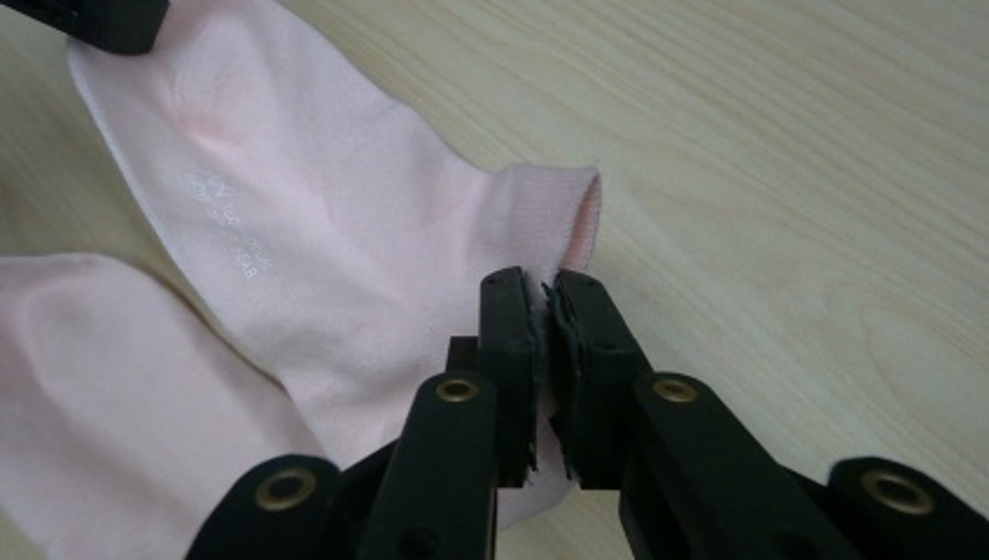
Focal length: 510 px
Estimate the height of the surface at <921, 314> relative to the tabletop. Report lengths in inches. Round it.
0 inches.
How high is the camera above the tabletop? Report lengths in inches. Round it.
7 inches.
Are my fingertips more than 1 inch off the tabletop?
Yes.
